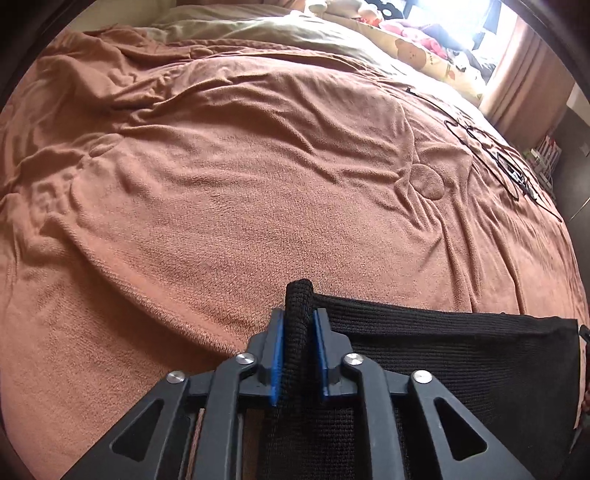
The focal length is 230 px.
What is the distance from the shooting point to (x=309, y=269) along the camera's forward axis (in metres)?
0.142

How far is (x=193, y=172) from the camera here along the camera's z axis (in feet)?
0.554

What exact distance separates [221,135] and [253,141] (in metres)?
0.036

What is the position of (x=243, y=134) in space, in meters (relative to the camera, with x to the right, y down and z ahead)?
(-0.055, -0.127, 0.210)

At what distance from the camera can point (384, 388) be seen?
0.058 metres

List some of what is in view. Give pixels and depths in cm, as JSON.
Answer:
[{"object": "black knitted garment", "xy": [460, 354], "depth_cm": 11.0}, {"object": "brown blanket", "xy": [258, 185], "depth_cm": 17.3}]

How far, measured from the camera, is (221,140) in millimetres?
199

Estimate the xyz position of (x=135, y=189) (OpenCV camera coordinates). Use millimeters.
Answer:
(-135, -55, 149)

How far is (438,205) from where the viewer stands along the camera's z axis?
21.2 centimetres

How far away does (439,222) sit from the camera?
0.638ft

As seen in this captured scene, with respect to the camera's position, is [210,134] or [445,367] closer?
[445,367]

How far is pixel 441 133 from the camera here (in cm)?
26.7

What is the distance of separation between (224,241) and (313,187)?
88 mm

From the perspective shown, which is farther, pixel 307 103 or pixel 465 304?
pixel 307 103

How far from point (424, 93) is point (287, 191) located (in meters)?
0.545

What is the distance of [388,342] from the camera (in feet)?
0.373

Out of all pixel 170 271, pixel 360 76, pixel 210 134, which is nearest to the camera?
pixel 170 271

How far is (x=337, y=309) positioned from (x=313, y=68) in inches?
15.32
